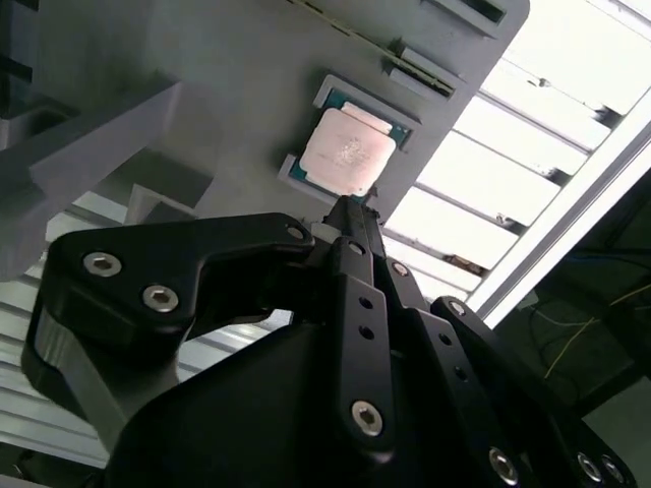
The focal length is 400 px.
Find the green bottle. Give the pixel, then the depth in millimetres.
not in view
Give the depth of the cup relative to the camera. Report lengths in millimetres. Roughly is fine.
cup not found
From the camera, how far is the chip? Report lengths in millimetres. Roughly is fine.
218
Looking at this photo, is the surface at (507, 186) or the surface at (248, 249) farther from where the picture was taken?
surface at (507, 186)
